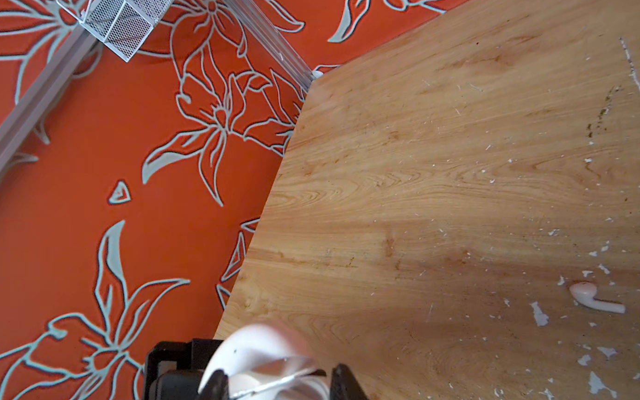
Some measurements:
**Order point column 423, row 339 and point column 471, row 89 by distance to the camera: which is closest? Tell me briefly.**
Point column 423, row 339 sits closer.

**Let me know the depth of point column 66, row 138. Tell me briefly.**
Estimated at 461 millimetres.

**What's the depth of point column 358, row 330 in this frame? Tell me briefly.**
395 millimetres, roughly.

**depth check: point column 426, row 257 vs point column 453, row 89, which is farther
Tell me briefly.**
The farther one is point column 453, row 89.

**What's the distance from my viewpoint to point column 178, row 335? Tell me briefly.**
I'd estimate 566 millimetres.

